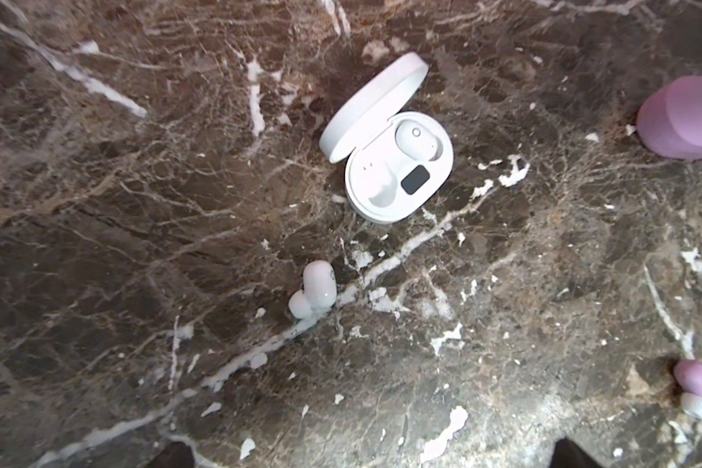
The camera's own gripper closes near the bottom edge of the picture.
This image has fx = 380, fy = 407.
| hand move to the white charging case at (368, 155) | right: 0.3 centimeters, up: 3.9 centimeters, forward: 12.3 centimeters |
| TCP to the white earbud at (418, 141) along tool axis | 12.6 centimeters |
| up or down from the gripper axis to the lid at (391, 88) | up |
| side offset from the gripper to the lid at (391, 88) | right: 1.2 centimeters |
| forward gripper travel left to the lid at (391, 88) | 10.5 centimeters |
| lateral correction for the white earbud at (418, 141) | right |
